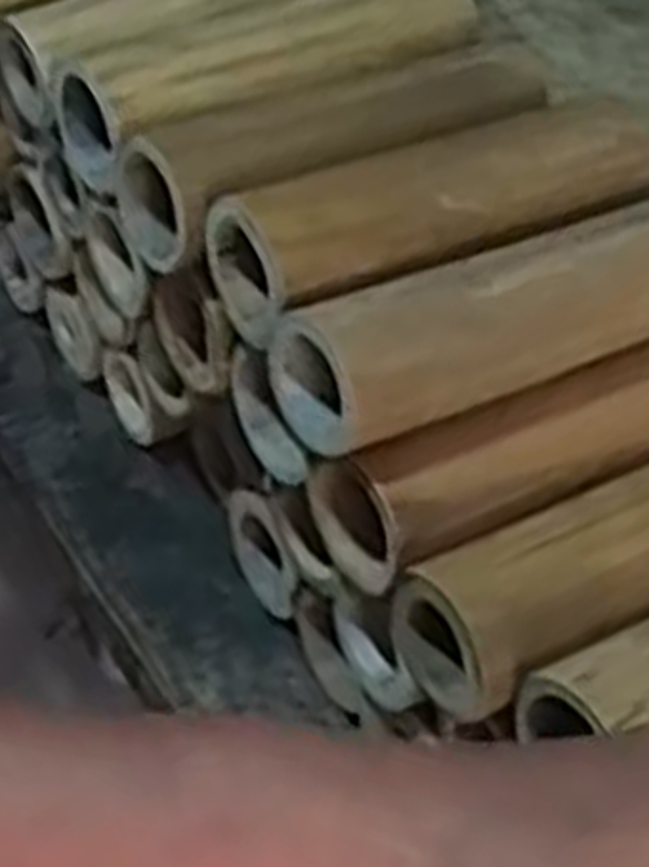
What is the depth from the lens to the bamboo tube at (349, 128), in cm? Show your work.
Edge pixels: (128, 240), (519, 63)
Physical span across the view: about 17.1 cm
Apparent span = sqrt((519 - 128)^2 + (240 - 63)^2) = 429 px
Focal length: about 1500 px
Depth = focal length * physical span / apparent span = 1500 * 17.1 / 429 = 59.8 cm
